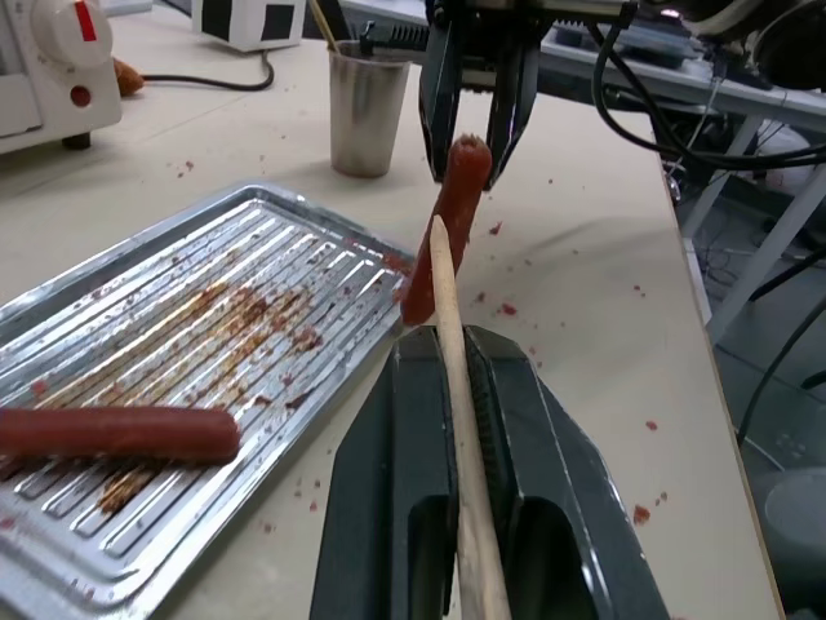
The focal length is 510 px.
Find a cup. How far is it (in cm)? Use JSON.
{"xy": [365, 109], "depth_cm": 36.7}
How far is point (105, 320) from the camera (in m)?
0.228
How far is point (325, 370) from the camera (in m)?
0.225
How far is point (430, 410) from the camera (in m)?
0.070
